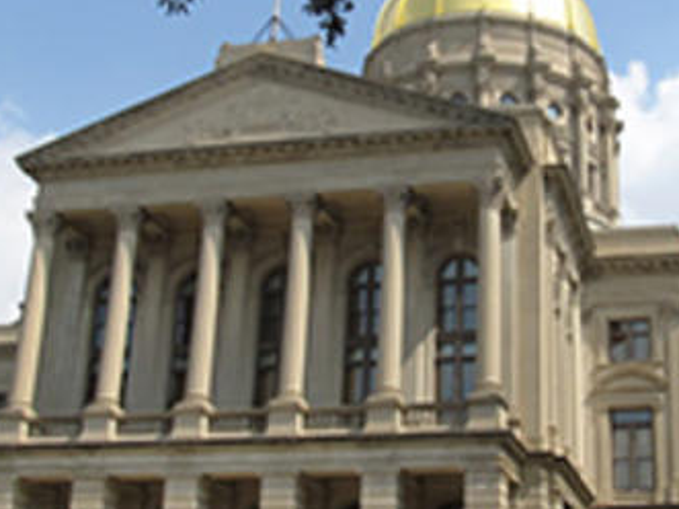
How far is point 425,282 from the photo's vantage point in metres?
43.0

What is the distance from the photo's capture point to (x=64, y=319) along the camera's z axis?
46.2 metres

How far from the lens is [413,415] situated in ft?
127

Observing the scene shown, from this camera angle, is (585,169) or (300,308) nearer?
(300,308)

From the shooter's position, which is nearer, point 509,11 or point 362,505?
point 362,505

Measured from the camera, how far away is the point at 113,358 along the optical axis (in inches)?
1664

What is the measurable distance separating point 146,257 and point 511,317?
13.2 metres

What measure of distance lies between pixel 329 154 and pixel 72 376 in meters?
11.5

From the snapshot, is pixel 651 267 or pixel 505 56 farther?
pixel 505 56

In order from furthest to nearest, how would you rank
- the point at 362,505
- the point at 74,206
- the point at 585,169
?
the point at 585,169 → the point at 74,206 → the point at 362,505

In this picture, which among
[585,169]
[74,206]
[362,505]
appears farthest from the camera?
[585,169]

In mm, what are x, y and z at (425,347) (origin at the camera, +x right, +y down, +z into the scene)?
(2683, 2908, 41977)

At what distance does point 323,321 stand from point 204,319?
3892mm

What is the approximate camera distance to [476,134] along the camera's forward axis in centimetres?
4079

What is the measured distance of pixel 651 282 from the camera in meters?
49.5

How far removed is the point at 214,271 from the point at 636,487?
17184 mm

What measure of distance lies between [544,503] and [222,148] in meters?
14.9

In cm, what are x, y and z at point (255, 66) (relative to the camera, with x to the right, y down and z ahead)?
(-270, -608, 4407)

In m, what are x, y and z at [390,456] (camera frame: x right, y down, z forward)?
(1.44, 5.65, 37.85)

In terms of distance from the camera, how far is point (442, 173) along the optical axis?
4108cm

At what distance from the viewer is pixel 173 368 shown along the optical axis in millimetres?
45388

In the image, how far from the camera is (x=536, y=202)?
4280cm

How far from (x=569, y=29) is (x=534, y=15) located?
2.24 m
